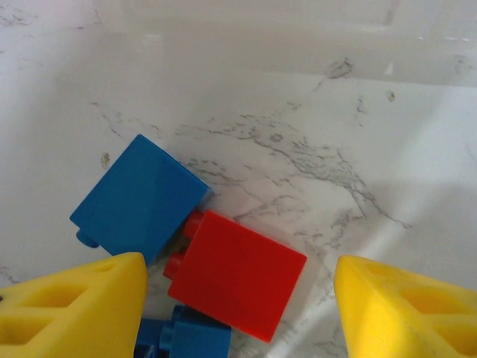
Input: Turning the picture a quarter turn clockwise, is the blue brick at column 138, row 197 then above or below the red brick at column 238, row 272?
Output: Above.
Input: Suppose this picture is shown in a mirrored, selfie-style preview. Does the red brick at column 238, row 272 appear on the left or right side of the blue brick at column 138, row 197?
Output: Left.
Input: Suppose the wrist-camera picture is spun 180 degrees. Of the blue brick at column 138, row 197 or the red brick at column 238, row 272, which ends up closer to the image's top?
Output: The red brick.
